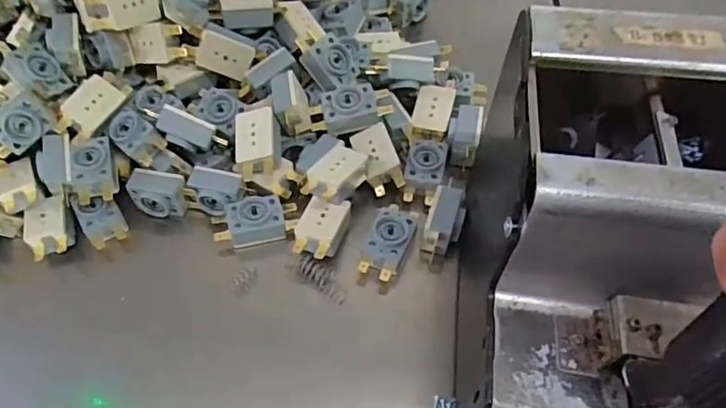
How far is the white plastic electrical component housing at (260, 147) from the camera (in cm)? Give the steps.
Endpoints: (250, 110), (252, 179)
Real size ≈ 4.6 cm
Apparent size = √((252 - 250)² + (179 - 110)²) = 69 px
Focal length ≈ 530 px
Distance from the camera = focal length · real size / apparent size = 530 · 4.6 / 69 = 35.3 cm
